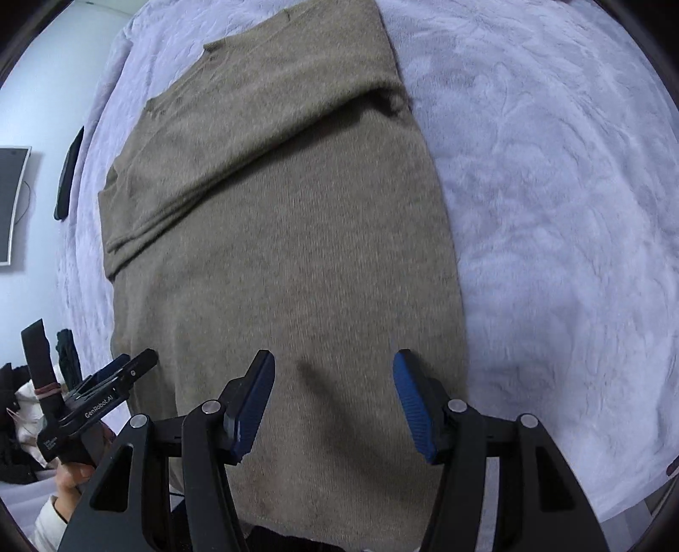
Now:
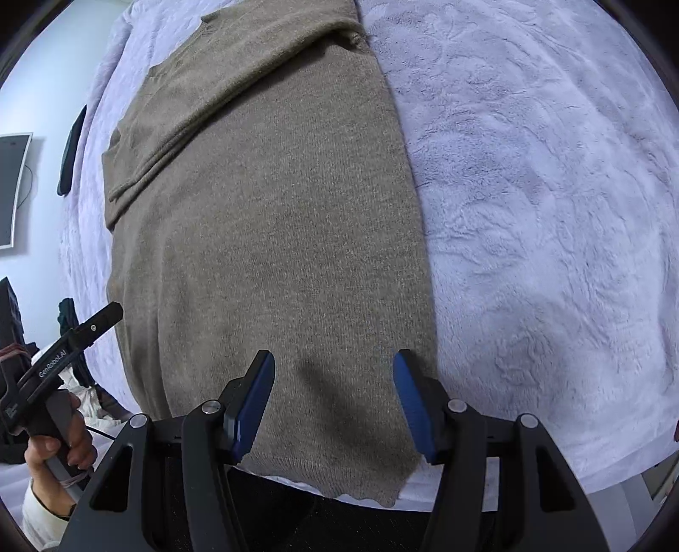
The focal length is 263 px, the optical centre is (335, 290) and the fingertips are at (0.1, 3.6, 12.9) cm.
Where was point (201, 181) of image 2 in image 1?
[213, 264]
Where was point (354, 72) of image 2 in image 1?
[399, 155]
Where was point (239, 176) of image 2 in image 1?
[261, 271]
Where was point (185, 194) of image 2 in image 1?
[195, 274]
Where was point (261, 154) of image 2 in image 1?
[286, 249]
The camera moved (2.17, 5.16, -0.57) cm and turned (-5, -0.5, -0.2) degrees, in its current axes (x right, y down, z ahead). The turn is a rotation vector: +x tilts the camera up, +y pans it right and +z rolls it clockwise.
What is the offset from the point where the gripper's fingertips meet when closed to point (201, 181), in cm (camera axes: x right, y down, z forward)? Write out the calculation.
Match in image 1: (213, 264)
Lens distortion: too large to triangulate
Depth by eye ≈ 17.4 cm
Right of the camera ≈ -10.5 cm
Down from the camera ≈ -8.6 cm
Offset = (right, down, depth) - fingertips = (-10.5, -8.6, 17.4) - (0.1, 3.6, 12.9) = (-10.6, -12.2, 4.5) cm
Between the fingers? no
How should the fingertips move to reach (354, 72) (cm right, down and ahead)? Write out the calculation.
Match in image 1: (399, 155)
Lens distortion: too large to triangulate
Depth by eye ≈ 11.4 cm
Right of the camera ≈ 1.1 cm
Down from the camera ≈ -12.7 cm
Offset = (right, down, depth) - fingertips = (1.1, -12.7, 11.4) - (0.1, 3.6, 12.9) = (1.0, -16.3, -1.5) cm
Between the fingers? no
